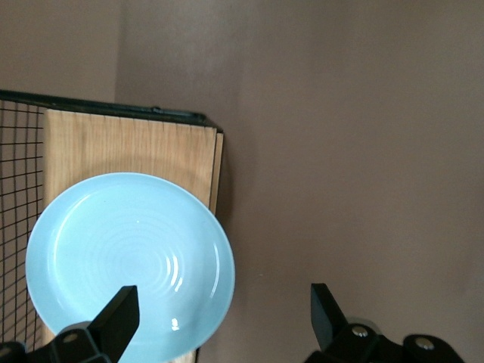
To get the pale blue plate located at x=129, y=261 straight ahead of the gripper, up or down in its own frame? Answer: down
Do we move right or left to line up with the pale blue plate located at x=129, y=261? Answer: left
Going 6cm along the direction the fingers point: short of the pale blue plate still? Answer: yes
